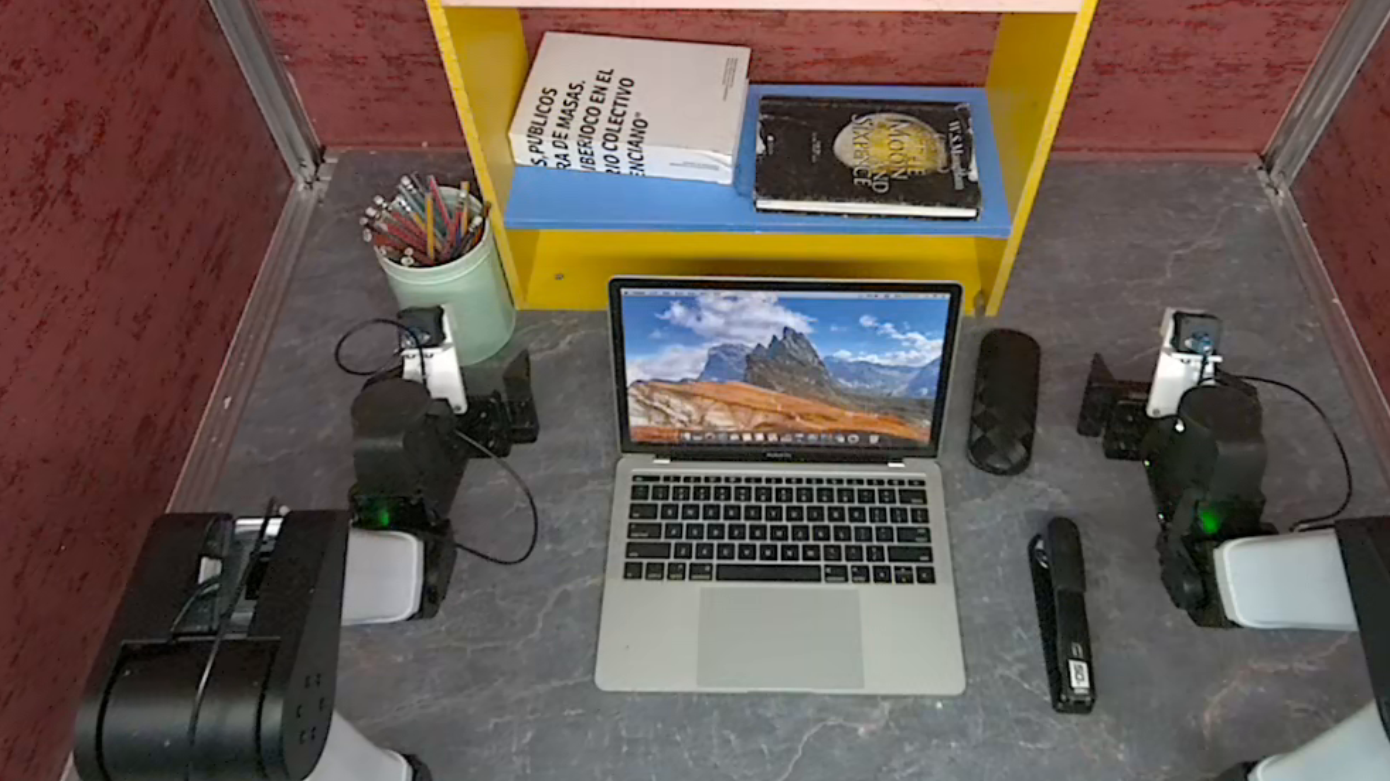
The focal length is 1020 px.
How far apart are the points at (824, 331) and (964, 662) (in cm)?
29.7
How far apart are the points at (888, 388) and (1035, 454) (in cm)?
17.1
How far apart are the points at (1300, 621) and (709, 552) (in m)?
0.471
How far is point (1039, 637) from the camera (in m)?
0.876
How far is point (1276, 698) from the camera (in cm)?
84.6
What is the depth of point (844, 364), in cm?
90.6
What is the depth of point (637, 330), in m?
0.890
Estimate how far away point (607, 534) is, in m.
0.921
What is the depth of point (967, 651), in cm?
86.5
